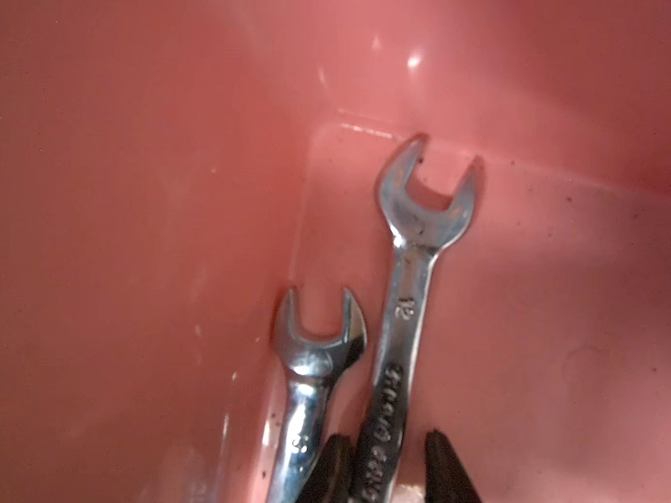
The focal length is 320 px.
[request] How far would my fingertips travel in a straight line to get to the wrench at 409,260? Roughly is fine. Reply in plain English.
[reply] 5 cm from the fingertips.
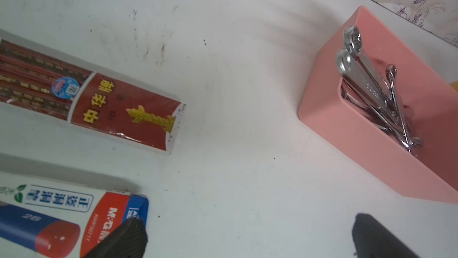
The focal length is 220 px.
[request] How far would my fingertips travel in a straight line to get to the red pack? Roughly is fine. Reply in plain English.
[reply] 21 cm from the fingertips.
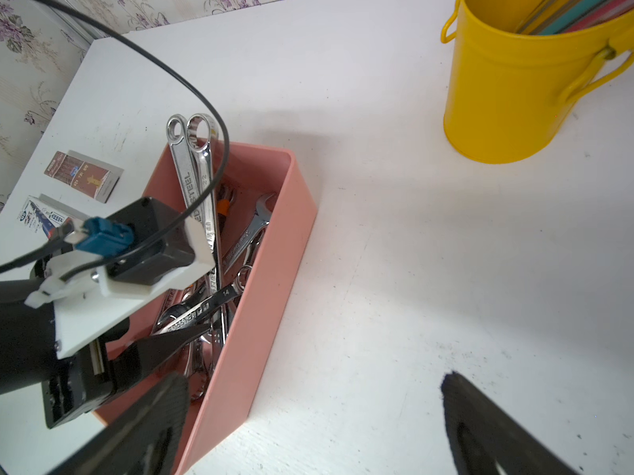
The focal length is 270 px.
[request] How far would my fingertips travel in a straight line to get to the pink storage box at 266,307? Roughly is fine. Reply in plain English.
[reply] 14 cm from the fingertips.
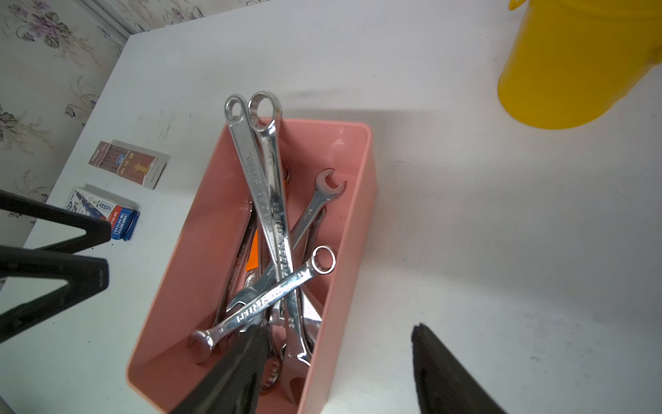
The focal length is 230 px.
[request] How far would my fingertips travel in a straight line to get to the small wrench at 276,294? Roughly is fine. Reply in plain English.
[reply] 13 cm from the fingertips.
